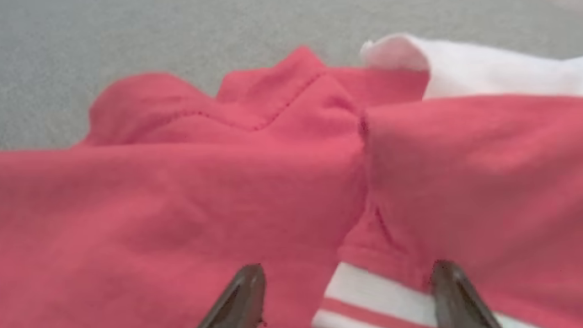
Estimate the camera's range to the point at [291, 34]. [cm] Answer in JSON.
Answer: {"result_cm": 25.1}
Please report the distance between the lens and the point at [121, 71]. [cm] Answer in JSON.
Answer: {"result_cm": 23.9}
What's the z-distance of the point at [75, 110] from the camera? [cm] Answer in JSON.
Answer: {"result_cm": 21.7}
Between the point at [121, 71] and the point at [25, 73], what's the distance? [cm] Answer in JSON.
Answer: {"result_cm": 5.9}
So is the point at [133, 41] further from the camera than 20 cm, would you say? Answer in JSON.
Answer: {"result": true}
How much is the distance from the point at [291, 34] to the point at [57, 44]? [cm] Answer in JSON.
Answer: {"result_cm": 13.9}
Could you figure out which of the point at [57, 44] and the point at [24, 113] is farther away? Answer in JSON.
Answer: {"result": "point at [57, 44]"}
